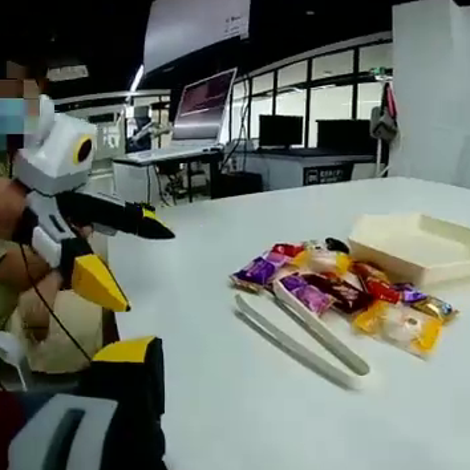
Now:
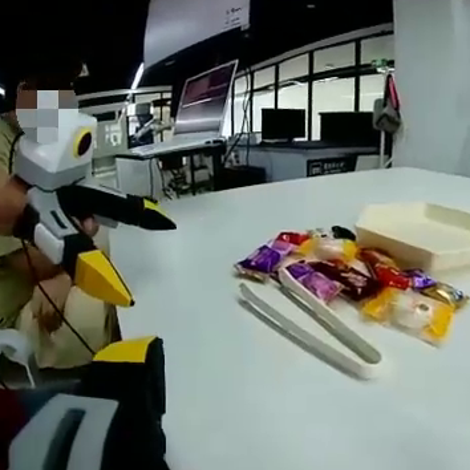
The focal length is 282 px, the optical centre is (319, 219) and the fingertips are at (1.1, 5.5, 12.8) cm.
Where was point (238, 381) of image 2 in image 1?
[233, 390]
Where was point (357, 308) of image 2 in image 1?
[349, 321]
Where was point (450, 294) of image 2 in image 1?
[439, 307]
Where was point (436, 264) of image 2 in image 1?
[426, 278]
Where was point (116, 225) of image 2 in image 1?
[114, 233]
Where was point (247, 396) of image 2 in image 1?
[242, 405]
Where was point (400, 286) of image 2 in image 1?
[390, 299]
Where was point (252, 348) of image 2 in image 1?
[247, 358]
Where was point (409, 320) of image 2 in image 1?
[398, 333]
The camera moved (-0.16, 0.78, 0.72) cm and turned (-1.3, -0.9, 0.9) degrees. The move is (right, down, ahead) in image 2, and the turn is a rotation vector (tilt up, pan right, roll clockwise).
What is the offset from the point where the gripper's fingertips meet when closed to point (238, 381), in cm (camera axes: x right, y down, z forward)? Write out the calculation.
Same point in image 1: (233, 390)
Lens distortion: too large to triangulate
Depth ≈ 15.5 cm
Right of the camera ≈ -5.2 cm
Down from the camera ≈ 10.5 cm
From the fingertips = (right, down, depth) - fingertips = (-5.2, 10.5, 15.5) - (1.1, 5.5, 12.8) = (-6.3, 5.0, 2.7) cm
Between the fingers? no
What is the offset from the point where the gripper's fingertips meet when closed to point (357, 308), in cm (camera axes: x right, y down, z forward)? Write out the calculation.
Same point in image 1: (349, 321)
Lens distortion: small
Corrected for the turn = (349, 321) rotated by (1.3, 0.9, -0.9) degrees = (355, 313)
Parallax in y = 313 - 308 = 5 px, too small to triangulate
Depth ≈ 23.9 cm
Right of the camera ≈ 3.4 cm
Down from the camera ≈ 7.9 cm
From the fingertips = (right, down, depth) - fingertips = (3.4, 7.9, 23.9) - (1.1, 5.5, 12.8) = (2.3, 2.4, 11.1) cm
Between the fingers? no
